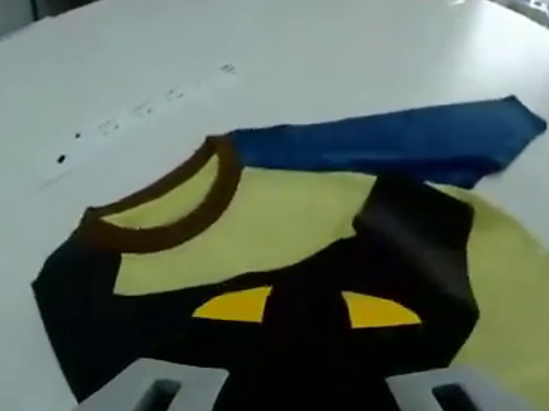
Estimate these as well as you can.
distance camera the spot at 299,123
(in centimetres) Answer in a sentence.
The z-distance from the camera to the spot at 299,123 is 30.2 centimetres.

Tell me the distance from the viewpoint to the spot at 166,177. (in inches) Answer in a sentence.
Looking through the camera, the spot at 166,177 is about 9.7 inches away.

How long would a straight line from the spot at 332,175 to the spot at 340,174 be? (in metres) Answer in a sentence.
The straight-line distance between the spot at 332,175 and the spot at 340,174 is 0.007 metres.

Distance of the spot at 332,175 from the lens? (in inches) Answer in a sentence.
From the lens, the spot at 332,175 is about 10.0 inches away.

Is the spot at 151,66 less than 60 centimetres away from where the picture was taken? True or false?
true

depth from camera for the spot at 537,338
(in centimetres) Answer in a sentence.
Along the camera's viewing axis, the spot at 537,338 is 15.8 centimetres out.

